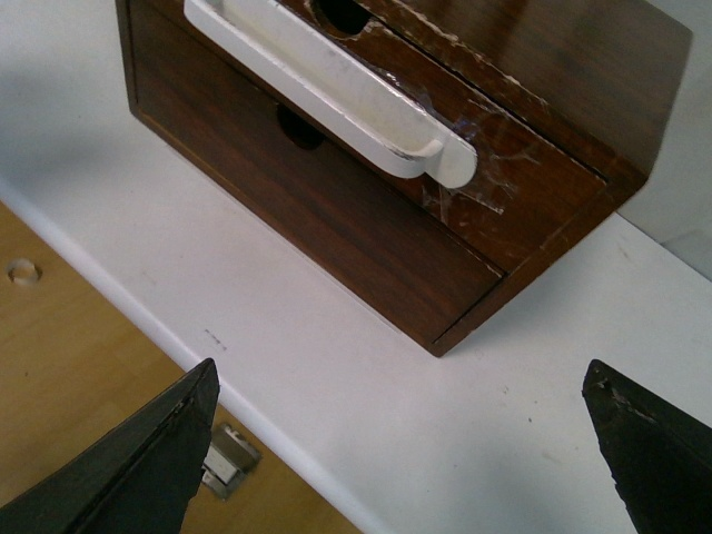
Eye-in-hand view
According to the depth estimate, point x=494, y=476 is 32.3 cm from the camera.
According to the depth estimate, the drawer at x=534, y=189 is 22.4 cm from the camera.
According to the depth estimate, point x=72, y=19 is 46.2 cm from the camera.
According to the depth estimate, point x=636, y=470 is 8.3 cm from the camera.
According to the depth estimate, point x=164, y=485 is 7.7 cm from the camera.
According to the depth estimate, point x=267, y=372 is 31.4 cm from the camera.
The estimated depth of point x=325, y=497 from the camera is 29.3 cm.
